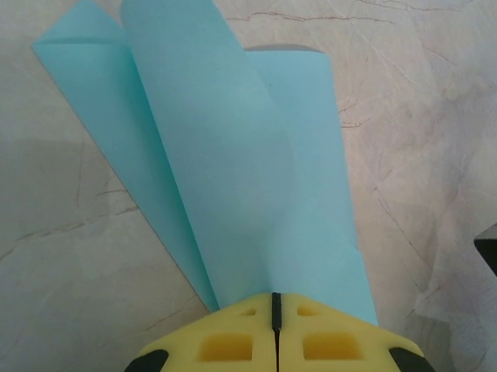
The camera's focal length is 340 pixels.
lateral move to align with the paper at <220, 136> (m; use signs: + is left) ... 0.014
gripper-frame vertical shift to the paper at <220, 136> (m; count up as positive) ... 0.045
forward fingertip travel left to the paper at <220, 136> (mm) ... 14
